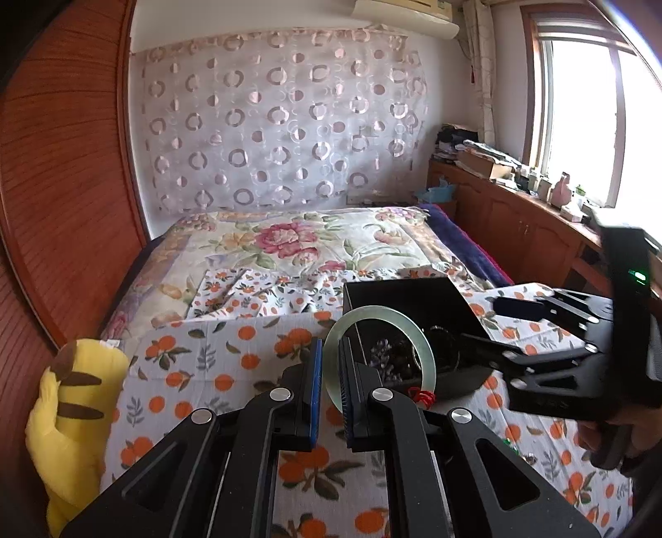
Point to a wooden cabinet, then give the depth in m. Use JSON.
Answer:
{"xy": [517, 224], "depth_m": 1.202}

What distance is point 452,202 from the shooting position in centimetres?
171.2

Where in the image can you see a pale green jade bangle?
(426, 352)

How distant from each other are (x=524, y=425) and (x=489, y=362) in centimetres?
13.1

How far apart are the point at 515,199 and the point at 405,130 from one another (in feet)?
3.513

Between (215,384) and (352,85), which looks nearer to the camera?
(215,384)

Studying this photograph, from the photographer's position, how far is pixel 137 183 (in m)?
1.531

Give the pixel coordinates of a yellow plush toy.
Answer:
(70,414)

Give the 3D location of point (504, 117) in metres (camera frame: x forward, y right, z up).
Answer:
(1.364, 1.404, 1.325)

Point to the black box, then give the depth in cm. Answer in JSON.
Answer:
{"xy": [397, 294], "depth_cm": 28.1}

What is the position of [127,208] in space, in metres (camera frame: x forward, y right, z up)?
(0.810, -0.885, 0.319)

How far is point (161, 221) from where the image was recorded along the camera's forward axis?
1779mm

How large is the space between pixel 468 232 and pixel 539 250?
0.649 metres

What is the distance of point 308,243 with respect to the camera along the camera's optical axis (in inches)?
40.75

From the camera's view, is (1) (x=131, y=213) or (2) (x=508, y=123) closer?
(1) (x=131, y=213)

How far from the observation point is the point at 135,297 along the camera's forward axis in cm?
61.8

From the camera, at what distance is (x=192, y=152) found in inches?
61.33

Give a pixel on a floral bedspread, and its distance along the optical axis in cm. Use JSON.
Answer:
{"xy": [290, 240], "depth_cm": 105.6}

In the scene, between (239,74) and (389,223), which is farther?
(239,74)

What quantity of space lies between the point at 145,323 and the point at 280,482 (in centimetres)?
60.0

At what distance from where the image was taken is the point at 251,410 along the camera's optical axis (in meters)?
0.068

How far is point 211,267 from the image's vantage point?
2.852 ft
